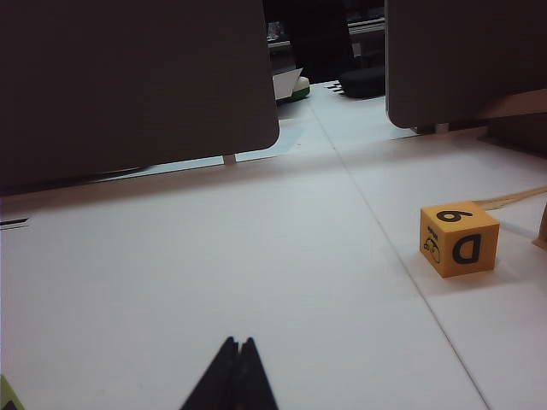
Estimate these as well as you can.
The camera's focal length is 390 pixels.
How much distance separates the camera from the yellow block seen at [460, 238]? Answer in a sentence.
It's about 35.5cm away.

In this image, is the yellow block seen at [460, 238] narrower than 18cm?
Yep.

